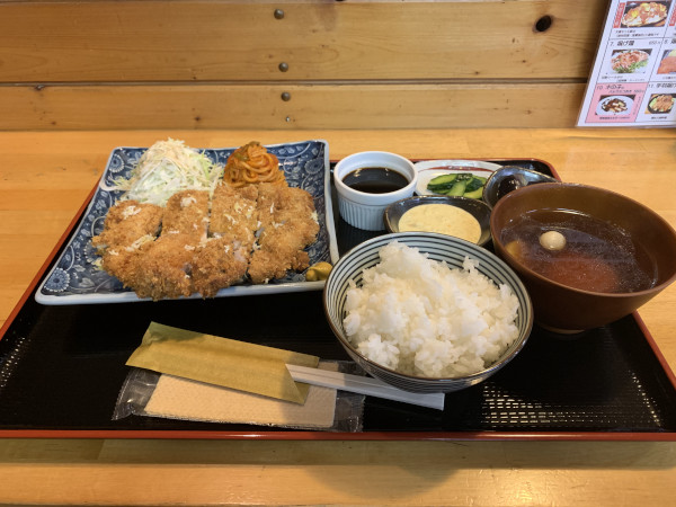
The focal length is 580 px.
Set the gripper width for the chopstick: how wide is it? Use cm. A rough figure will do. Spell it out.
One centimetre.
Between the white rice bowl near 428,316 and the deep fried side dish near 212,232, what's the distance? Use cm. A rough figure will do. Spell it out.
Nineteen centimetres.
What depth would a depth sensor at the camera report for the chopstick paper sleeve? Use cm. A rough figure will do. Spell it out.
Thirty-five centimetres.
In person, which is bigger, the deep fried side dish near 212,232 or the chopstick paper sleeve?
The deep fried side dish.
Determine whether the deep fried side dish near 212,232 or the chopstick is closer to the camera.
The chopstick.
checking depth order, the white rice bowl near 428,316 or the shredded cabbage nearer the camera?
The white rice bowl.
